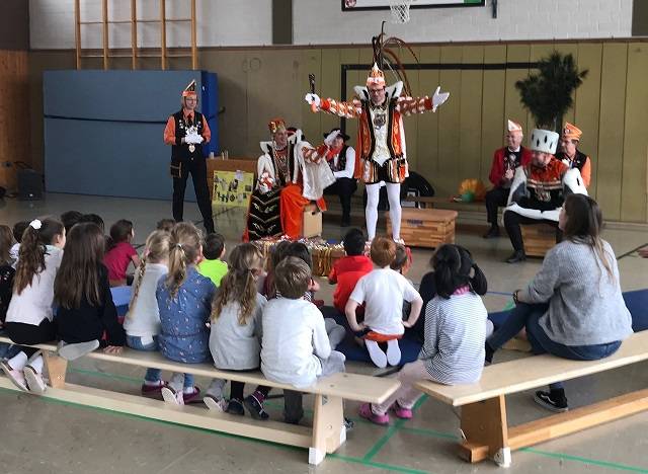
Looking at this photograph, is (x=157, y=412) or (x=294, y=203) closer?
(x=157, y=412)

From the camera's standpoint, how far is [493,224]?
8320 mm

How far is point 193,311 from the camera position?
3.63 meters

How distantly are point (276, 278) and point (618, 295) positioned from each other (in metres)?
1.47

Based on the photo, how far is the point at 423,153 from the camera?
9875mm

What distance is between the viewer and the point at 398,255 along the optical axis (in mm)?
4426

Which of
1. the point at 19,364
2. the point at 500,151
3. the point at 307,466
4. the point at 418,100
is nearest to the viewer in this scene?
the point at 307,466

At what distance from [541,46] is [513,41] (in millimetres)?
304

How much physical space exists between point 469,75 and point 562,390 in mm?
6173

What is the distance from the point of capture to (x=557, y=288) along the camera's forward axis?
3688 mm

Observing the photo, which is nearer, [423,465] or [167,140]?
[423,465]

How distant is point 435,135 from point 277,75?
2166 millimetres

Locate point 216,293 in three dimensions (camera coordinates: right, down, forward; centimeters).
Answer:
(-45, 24, 357)

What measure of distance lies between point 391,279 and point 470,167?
19.3 ft

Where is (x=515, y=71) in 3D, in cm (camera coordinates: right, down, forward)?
(208, -180, 925)

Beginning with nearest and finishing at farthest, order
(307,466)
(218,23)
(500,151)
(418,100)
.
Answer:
(307,466) → (418,100) → (500,151) → (218,23)

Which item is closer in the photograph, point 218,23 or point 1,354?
point 1,354

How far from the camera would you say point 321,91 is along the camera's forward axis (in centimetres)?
1031

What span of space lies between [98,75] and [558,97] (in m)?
5.97

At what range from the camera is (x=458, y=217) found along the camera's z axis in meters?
9.42

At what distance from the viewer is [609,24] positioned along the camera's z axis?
29.0 feet

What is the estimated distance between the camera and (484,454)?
10.9ft

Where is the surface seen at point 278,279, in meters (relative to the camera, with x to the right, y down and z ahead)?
(-0.18, 0.17, 3.36)
